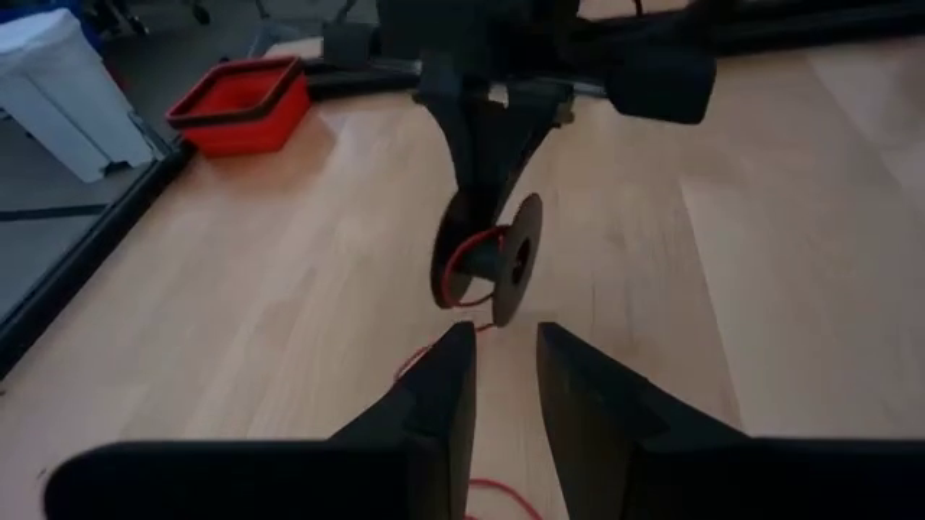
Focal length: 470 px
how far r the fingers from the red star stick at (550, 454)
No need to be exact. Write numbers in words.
not found
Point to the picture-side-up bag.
no picture-side-up bag in this image
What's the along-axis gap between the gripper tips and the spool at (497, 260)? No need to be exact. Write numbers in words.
one hundred fourteen millimetres
